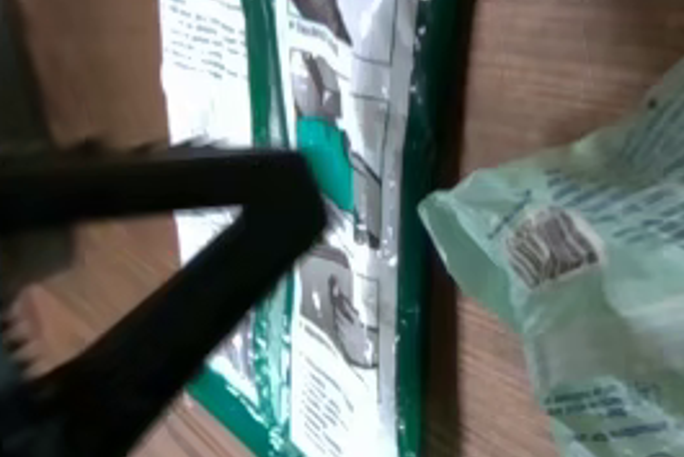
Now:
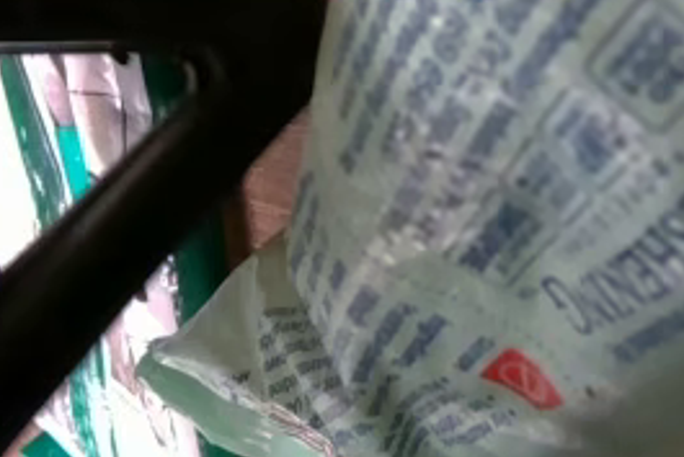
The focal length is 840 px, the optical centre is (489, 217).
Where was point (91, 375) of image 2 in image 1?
[282, 313]
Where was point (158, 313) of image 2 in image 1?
[373, 262]
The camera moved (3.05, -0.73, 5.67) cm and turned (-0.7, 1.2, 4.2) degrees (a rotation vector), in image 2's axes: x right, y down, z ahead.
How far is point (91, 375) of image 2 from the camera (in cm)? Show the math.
Match in image 1: (282, 313)
Lens distortion: small
Corrected for the turn = (282, 313) rotated by (0.7, -1.2, -4.2) degrees = (271, 319)
Disparity in x = 271 - 91 = 180 px
Pixels from centre = 271 - 489 = -218 px
Depth = (focal length * move right - pixels from centre * move ahead) / disparity = (840 * 3.05 - (-218) * 5.67) / 180 = (2562 - (-1236.06)) / 180 = 3798.06 / 180 = 21.1 cm
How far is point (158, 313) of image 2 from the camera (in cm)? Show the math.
Match in image 1: (373, 262)
Lens distortion: small
Corrected for the turn = (373, 262) rotated by (0.7, -1.2, -4.2) degrees = (358, 261)
Disparity in x = 358 - 158 = 200 px
Pixels from centre = 358 - 489 = -131 px
Depth = (focal length * move right - pixels from centre * move ahead) / disparity = (840 * 3.05 - (-131) * 5.67) / 200 = (2562 - (-742.77)) / 200 = 3304.77 / 200 = 16.5 cm
